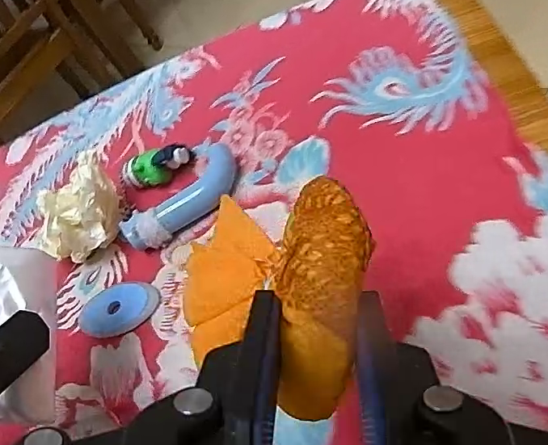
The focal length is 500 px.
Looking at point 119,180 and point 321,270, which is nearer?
point 321,270

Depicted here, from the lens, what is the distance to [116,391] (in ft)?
0.739

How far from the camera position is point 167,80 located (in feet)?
1.210

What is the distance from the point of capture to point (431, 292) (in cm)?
18.7

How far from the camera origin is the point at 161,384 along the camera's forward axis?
21.6 centimetres

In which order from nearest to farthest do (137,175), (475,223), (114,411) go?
(475,223) < (114,411) < (137,175)

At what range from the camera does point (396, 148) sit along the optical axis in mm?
235

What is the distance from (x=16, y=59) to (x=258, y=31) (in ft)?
3.223

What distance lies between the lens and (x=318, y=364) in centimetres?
10.7

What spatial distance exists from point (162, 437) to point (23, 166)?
0.394 meters

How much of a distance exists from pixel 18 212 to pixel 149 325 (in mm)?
193

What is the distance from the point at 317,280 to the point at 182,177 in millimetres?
194

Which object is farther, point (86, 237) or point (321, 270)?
point (86, 237)

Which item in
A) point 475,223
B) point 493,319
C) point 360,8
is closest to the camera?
point 493,319

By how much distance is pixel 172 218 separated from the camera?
0.839 feet

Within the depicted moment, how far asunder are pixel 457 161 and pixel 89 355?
0.687 feet

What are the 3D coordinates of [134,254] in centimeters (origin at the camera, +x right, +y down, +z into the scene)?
(-7.9, 1.9, 27.3)

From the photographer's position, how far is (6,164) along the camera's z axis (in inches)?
16.56

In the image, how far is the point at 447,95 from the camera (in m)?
0.238

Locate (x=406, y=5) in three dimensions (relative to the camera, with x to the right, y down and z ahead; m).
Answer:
(0.087, -0.143, 0.298)

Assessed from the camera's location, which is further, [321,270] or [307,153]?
[307,153]

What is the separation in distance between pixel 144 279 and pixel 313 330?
0.170 m

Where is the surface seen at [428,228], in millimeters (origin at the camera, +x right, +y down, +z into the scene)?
(65, 3, 203)
